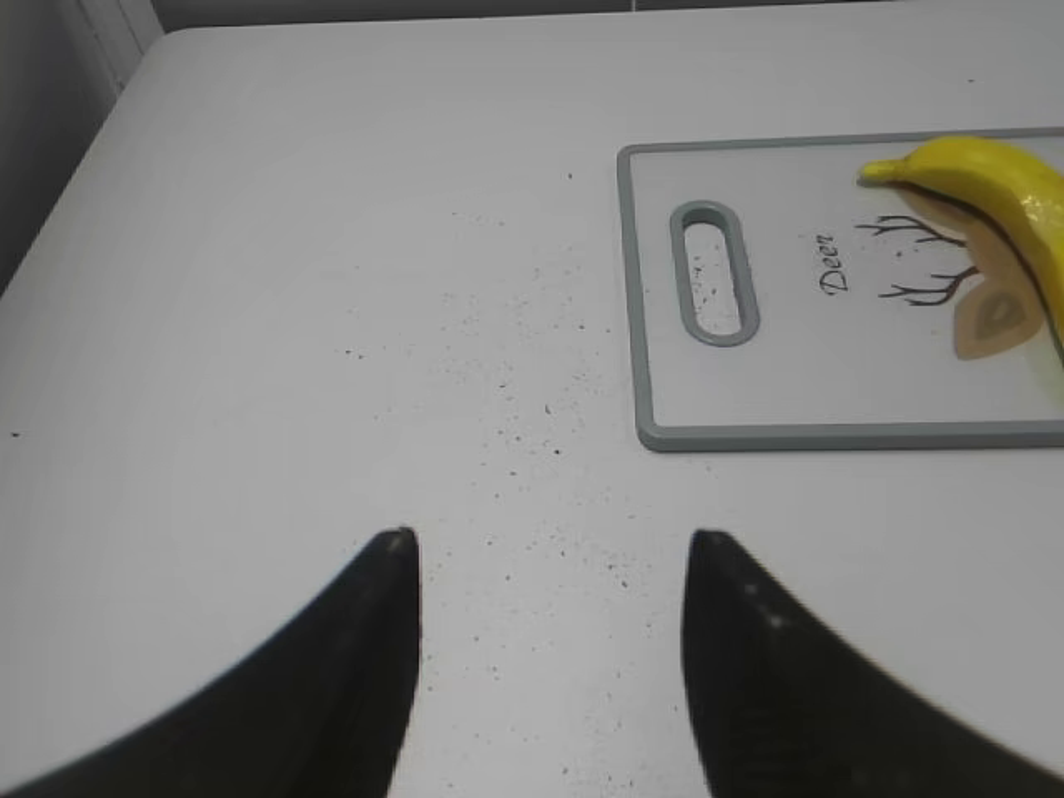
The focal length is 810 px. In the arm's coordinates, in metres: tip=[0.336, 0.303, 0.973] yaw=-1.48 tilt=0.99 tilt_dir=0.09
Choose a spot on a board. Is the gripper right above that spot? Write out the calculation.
Board: pixel (649, 300)
Where the gripper would land: below the image
Error right in the image ≈ 0.057 m
Error up in the image ≈ 0.255 m
Image right, in the arm's axes = (cos(yaw), sin(yaw)) = (cos(-1.48), sin(-1.48)) = (0.091, -0.996)
Image up, in the arm's axes = (-sin(yaw), cos(yaw)) = (0.996, 0.091)
Move = error right × image right + error up × image up = 0.057 × (0.091, -0.996) + 0.255 × (0.996, 0.091) = (0.259, -0.034) m
Goal = tip + move = (0.336, 0.303) + (0.259, -0.034) = (0.595, 0.269) m
Distance to move = √(0.259² + (-0.034)²) = 0.261 m
Lined up (within 0.02 m)? 0.261 ≥ 0.02, so no
